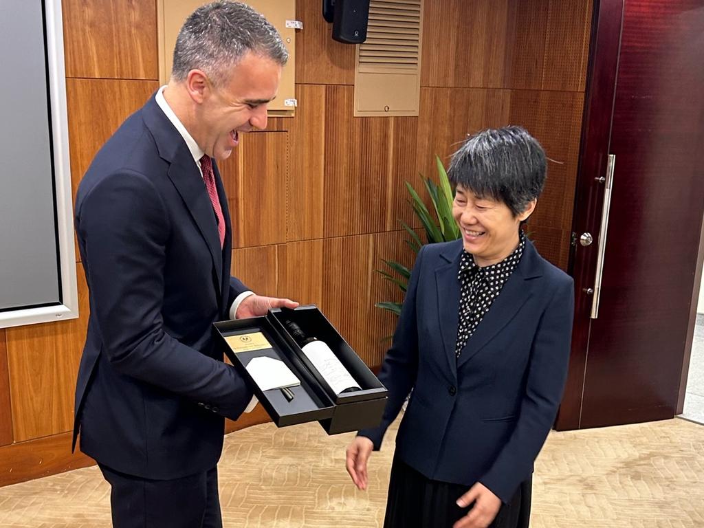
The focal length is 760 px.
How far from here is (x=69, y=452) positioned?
11.5 ft

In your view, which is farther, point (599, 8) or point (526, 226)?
point (526, 226)

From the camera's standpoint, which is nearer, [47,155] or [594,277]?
[47,155]

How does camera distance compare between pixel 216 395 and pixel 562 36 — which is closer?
pixel 216 395

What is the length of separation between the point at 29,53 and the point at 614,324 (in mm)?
3072

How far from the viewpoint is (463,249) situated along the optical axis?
186 cm

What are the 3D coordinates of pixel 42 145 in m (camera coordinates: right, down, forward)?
(-1.27, -0.49, 3.12)

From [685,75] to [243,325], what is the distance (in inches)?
114

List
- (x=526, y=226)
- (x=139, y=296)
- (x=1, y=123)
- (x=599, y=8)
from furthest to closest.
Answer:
(x=526, y=226) > (x=599, y=8) > (x=1, y=123) > (x=139, y=296)

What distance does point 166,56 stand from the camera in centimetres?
335

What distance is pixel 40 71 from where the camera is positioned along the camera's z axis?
3.06 m

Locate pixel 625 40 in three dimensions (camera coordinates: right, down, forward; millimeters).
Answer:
(1303, -1064, 3623)

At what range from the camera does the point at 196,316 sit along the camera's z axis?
1.78 meters

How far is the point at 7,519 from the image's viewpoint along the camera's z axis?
3154mm

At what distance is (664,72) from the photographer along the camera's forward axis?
12.3 ft

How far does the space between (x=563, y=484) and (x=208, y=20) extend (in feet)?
9.26

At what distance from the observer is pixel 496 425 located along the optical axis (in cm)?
179

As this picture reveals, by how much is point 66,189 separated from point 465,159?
2.05 m

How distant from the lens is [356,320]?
434cm

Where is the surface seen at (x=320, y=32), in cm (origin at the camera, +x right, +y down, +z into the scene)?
(-16, -115, 378)

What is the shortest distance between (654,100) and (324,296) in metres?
1.96

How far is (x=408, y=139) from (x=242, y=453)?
6.25 ft

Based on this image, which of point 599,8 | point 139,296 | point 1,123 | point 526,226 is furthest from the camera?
point 526,226
